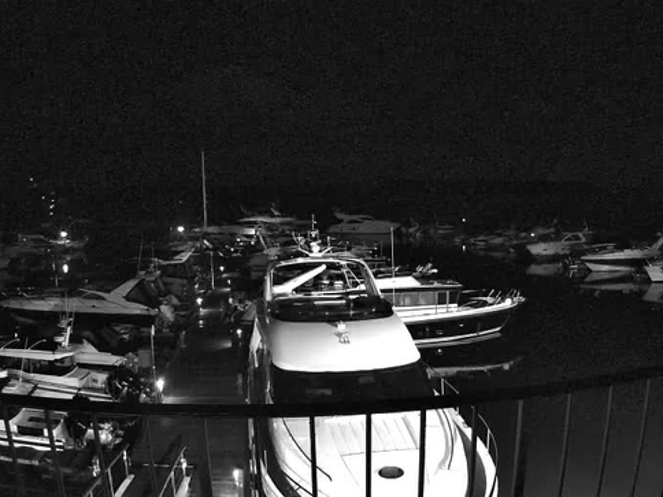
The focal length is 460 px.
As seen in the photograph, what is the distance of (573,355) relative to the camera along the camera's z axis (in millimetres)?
18951

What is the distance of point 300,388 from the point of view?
5.01 metres

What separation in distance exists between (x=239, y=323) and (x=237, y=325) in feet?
0.52

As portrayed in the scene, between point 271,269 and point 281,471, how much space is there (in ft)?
15.8

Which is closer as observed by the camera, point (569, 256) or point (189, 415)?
point (189, 415)

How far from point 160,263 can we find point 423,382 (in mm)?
24524

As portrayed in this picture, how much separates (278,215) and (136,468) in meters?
46.7

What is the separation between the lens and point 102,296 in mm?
18930

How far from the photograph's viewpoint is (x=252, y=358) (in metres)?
7.38

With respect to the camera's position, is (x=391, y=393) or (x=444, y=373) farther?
(x=444, y=373)

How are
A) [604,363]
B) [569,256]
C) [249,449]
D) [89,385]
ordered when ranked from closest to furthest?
[249,449] → [89,385] → [604,363] → [569,256]

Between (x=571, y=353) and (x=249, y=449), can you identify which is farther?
(x=571, y=353)

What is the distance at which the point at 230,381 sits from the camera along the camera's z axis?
415 inches

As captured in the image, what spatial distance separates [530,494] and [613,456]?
310 centimetres

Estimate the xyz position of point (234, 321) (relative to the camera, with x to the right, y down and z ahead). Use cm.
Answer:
(-320, 242, 1542)

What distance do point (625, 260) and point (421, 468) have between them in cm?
3960

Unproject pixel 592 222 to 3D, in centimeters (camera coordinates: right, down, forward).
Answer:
(3486, -346, 6059)

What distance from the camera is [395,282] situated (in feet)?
55.9

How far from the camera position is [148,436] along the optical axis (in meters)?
1.74

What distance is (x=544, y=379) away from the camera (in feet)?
53.3

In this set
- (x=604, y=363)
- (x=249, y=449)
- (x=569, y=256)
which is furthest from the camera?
(x=569, y=256)

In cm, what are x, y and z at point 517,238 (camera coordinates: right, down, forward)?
(2070, -106, 5080)

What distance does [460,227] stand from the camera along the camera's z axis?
63757mm
